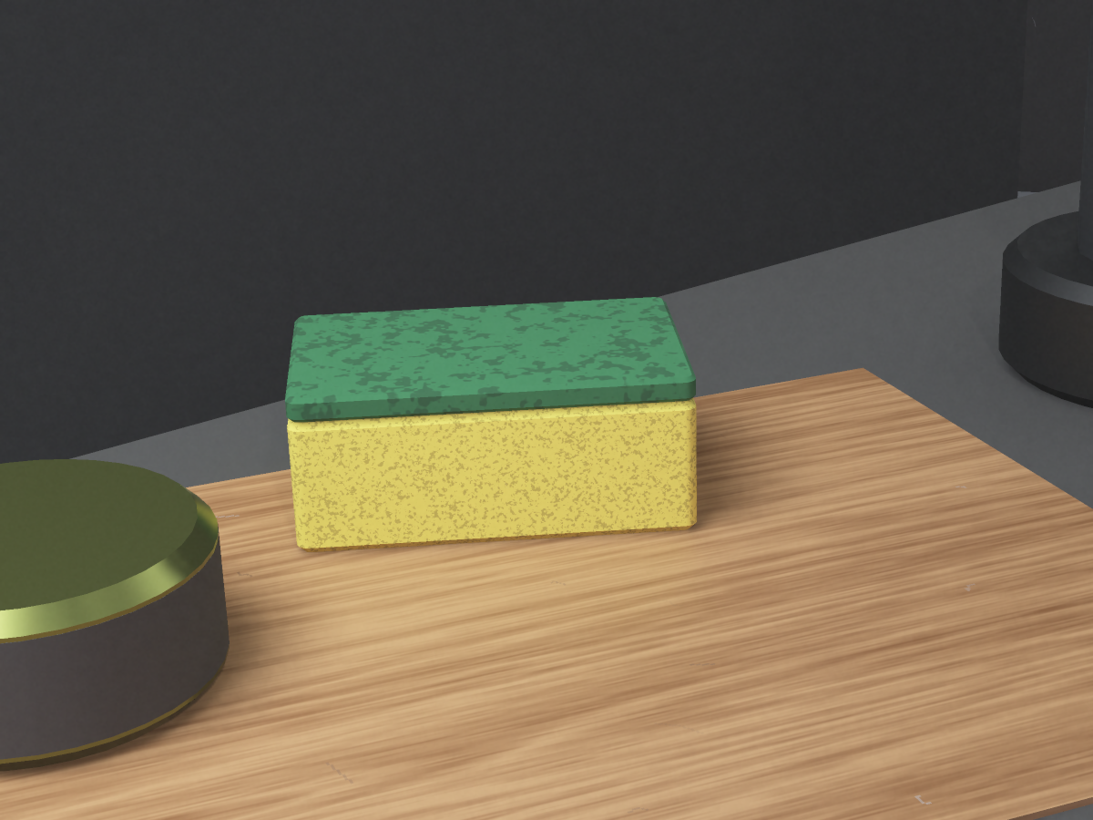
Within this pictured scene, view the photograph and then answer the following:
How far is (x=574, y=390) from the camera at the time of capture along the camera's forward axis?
49.3 cm

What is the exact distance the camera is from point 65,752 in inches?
16.22

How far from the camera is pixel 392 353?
1.696 feet

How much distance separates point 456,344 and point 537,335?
0.82 inches

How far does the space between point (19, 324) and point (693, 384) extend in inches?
18.44

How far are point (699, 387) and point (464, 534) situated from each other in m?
0.12

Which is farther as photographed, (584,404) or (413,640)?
(584,404)

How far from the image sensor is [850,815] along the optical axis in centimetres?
39.0

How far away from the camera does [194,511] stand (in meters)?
0.44

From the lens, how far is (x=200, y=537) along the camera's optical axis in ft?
1.43

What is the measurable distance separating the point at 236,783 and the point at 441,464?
11.4cm

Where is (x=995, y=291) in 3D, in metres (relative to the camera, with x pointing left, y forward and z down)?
(-0.146, 0.679, -0.039)

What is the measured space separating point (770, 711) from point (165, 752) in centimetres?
12.2

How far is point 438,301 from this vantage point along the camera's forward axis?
3.333 ft

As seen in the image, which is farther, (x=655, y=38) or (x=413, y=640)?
(x=655, y=38)

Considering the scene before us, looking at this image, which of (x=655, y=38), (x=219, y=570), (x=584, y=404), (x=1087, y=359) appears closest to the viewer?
(x=219, y=570)

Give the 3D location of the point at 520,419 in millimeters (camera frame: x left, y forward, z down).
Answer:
(6, 495, 2)

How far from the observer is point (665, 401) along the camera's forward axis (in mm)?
497

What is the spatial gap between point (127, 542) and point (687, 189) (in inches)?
27.46

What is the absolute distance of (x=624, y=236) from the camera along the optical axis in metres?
1.08

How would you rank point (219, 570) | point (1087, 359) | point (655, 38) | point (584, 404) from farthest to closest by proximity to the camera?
point (655, 38)
point (1087, 359)
point (584, 404)
point (219, 570)

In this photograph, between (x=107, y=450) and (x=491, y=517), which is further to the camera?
(x=107, y=450)

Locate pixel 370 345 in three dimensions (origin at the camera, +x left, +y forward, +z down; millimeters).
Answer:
(44, 523, -16)
